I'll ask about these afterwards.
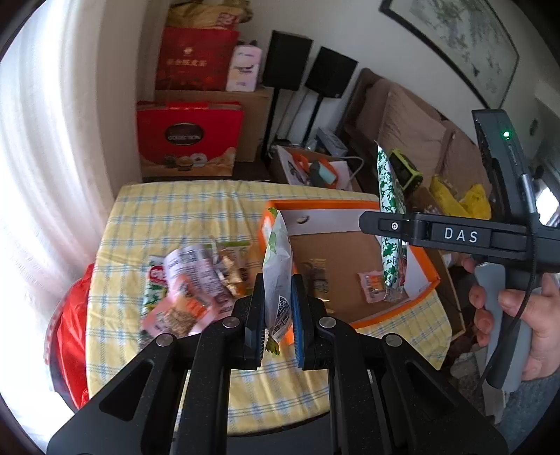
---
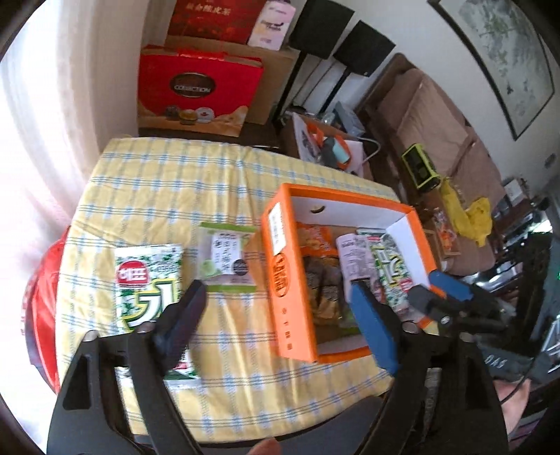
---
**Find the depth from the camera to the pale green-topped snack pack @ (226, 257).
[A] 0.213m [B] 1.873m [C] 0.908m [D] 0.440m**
[A] 0.213m

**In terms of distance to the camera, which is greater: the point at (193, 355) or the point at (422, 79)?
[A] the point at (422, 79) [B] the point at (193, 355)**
[A] the point at (422, 79)

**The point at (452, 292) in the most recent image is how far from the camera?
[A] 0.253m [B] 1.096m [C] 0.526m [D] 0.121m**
[D] 0.121m

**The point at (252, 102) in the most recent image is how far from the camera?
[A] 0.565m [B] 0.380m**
[A] 0.565m

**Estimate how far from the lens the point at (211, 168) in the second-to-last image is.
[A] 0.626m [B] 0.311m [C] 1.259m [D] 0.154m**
[A] 0.626m

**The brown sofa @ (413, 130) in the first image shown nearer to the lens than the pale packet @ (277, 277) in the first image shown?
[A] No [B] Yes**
[A] No

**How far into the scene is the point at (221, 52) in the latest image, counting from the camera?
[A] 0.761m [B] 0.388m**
[B] 0.388m

